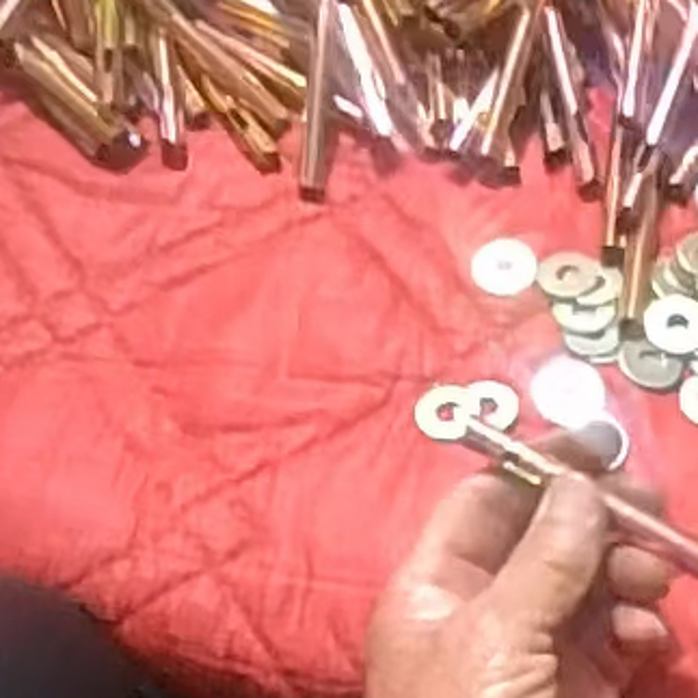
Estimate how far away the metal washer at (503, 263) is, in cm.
47.1
